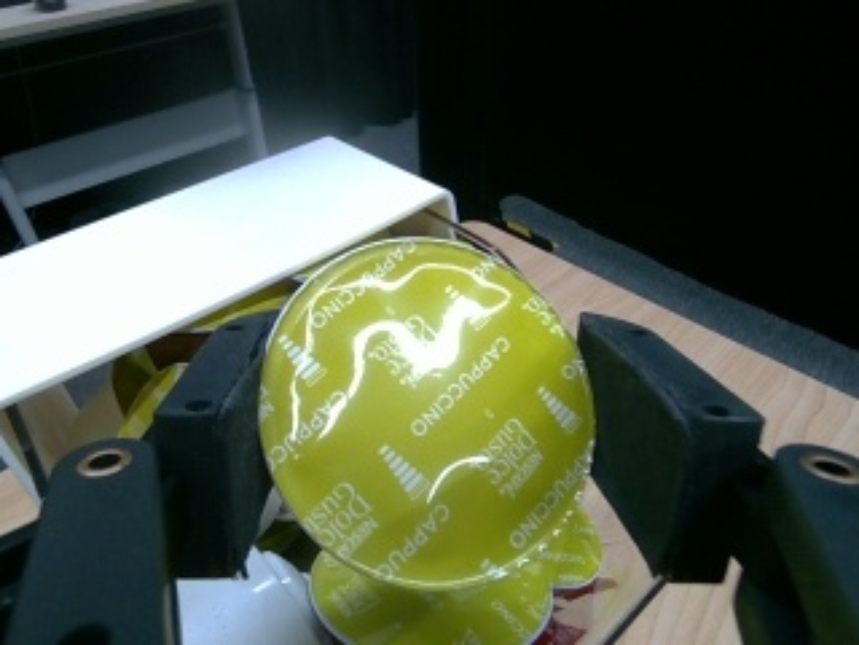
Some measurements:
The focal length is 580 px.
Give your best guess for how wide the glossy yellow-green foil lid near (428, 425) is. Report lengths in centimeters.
4.5

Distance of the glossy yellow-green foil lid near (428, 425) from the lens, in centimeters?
7.5

